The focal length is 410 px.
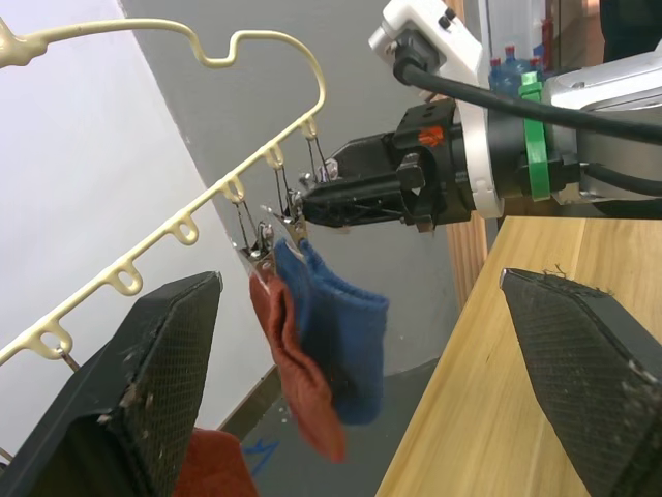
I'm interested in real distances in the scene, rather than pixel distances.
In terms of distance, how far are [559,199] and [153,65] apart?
2.861 feet

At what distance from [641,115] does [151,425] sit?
191 mm

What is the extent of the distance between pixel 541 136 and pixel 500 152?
0.02 metres

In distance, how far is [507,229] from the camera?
555 mm

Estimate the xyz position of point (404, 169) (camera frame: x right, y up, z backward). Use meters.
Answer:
(0.037, 0.037, -0.194)

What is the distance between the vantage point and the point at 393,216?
0.22 m

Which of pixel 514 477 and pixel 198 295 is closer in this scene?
pixel 198 295

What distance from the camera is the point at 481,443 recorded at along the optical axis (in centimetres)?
32.0

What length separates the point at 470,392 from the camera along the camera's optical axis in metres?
0.36

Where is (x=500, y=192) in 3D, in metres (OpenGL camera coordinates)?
(0.083, 0.026, -0.196)

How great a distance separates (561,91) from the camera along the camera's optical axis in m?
0.17

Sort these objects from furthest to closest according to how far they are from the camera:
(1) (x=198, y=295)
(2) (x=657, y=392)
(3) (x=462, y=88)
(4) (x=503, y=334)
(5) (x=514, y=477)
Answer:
(4) (x=503, y=334) > (5) (x=514, y=477) > (3) (x=462, y=88) > (1) (x=198, y=295) > (2) (x=657, y=392)

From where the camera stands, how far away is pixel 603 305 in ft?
0.24

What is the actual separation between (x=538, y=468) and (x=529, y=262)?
0.26 meters

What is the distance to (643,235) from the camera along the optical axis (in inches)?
17.95

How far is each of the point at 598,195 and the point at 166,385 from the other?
0.19m

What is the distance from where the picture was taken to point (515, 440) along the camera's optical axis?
0.31m

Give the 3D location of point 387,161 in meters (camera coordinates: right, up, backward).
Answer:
(0.032, 0.046, -0.219)

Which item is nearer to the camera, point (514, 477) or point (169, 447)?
point (169, 447)

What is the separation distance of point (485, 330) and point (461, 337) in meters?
0.03

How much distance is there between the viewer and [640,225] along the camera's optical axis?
1.541 feet

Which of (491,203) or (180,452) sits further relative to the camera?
(491,203)

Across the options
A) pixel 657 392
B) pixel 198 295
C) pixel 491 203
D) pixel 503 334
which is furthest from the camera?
pixel 503 334
